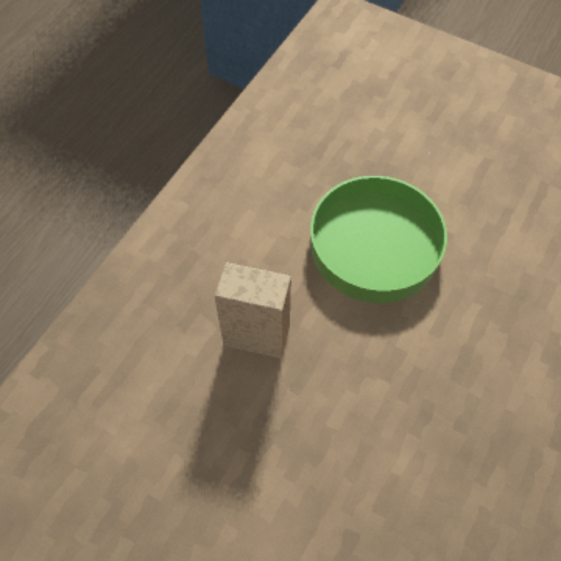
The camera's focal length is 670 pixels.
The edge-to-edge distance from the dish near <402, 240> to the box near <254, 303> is 5.1 cm.
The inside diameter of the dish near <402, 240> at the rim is 11.0 cm.
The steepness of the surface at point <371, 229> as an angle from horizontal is 0°.
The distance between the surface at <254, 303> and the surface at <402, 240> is 17.9 cm.
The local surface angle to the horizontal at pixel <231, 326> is 90°.
